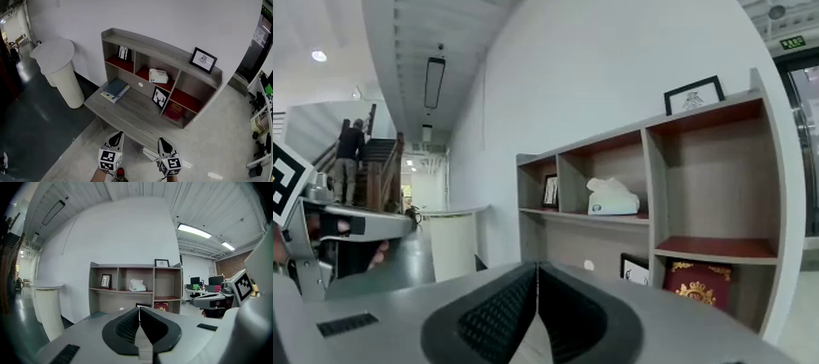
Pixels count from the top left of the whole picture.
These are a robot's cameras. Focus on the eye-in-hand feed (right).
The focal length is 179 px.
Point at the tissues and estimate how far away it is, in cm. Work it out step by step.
Location: (613, 197)
Endpoints: (589, 196), (637, 196)
Size in pixels = 637 - 589 = 48 px
True size ≈ 12.9 cm
Depth = focal length × true size / size in pixels = 179 × 12.9 / 48 = 48.1 cm
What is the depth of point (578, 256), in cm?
68.4
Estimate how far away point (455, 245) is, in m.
1.017
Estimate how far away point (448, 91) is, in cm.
243.0
